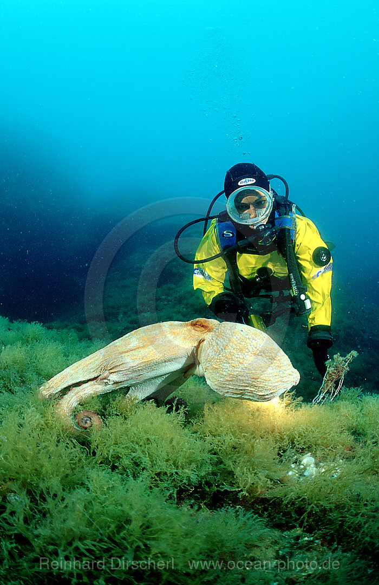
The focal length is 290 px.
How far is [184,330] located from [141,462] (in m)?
1.15

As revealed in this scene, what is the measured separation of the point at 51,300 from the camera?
2092 centimetres

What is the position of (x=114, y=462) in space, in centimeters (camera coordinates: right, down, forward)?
(-58, 132, 223)

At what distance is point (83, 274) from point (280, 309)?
2563 centimetres

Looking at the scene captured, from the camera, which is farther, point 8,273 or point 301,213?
point 8,273

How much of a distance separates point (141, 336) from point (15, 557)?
5.45ft

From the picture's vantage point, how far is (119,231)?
128 feet

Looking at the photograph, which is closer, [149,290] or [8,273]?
[149,290]

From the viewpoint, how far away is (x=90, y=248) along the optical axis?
34.1m

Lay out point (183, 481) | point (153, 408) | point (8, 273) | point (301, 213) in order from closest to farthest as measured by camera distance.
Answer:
point (183, 481)
point (153, 408)
point (301, 213)
point (8, 273)

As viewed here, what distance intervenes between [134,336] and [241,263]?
290cm

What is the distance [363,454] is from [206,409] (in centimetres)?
141

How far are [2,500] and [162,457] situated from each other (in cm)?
104

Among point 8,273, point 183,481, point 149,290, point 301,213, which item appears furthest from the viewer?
point 8,273

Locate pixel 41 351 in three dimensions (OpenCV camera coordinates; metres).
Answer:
(-2.50, 0.99, 4.88)

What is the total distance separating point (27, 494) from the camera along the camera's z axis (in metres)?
1.86

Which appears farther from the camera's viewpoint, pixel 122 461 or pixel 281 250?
pixel 281 250

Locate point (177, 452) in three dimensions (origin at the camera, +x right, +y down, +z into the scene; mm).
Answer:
(-90, 1239, 2240)

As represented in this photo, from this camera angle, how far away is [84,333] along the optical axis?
10.8 metres

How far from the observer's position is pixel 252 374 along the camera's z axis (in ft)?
7.91

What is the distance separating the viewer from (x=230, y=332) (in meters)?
2.55

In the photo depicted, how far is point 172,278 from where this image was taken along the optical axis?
1459 cm

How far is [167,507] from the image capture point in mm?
1737
